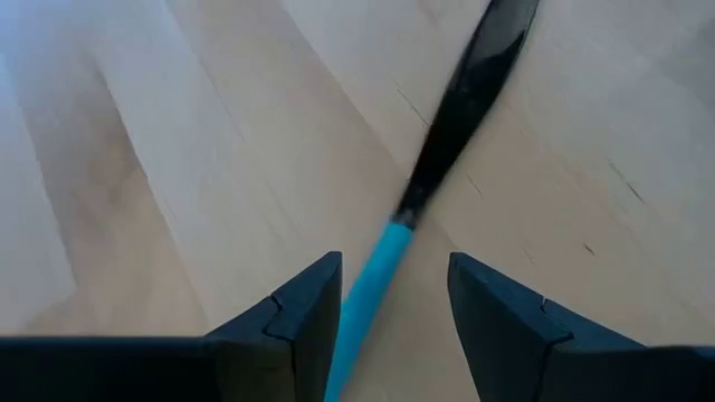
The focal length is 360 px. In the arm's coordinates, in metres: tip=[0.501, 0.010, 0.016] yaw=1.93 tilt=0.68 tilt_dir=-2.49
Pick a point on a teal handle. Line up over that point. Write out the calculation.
Teal handle: at (361, 306)
Going straight down, the gripper lands at: (402, 274)
Error right in the image: about -0.015 m
Error up in the image: about -0.011 m
Image right, in the arm's axes = (cos(yaw), sin(yaw)) = (cos(1.93), sin(1.93)) = (-0.352, 0.936)
Image up, in the arm's axes = (-sin(yaw), cos(yaw)) = (-0.936, -0.352)
Move = error right * image right + error up * image up = -0.015 * (-0.352, 0.936) + (-0.011) * (-0.936, -0.352) = (0.016, -0.010) m
Goal = tip + move = (0.501, 0.010) + (0.016, -0.010) = (0.517, 0.000) m
Length of the move = sqrt(0.016^2 + (-0.010)^2) = 0.019 m
Already lined up (within 0.02 m)? 0.019 < 0.02, so yes
